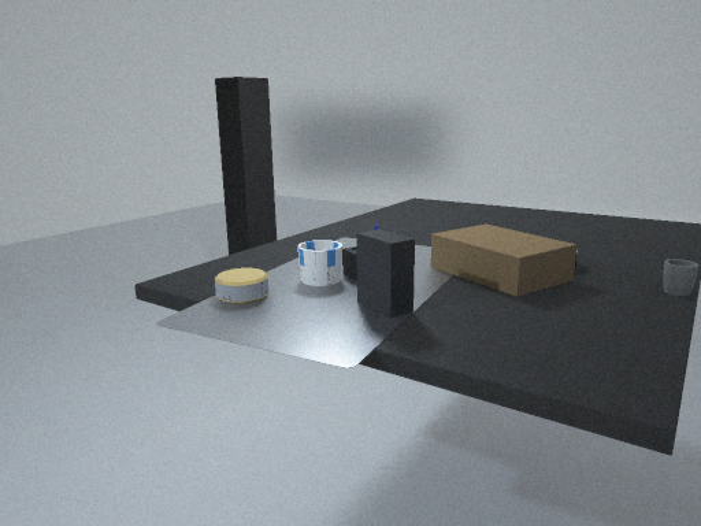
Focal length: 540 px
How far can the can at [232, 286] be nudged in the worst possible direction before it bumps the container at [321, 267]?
65 millimeters

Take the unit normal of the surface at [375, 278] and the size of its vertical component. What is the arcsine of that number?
0°

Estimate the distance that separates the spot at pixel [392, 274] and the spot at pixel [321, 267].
185 millimeters

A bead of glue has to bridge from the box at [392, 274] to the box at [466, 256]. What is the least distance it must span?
174 millimeters

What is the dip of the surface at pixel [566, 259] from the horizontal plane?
90°

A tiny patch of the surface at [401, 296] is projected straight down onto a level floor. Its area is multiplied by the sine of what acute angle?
0°

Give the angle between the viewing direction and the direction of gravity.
74°

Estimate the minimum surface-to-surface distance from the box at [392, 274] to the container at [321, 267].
94 millimeters

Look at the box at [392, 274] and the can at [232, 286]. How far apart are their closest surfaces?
149 millimeters

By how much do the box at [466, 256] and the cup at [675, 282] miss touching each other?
132 millimeters

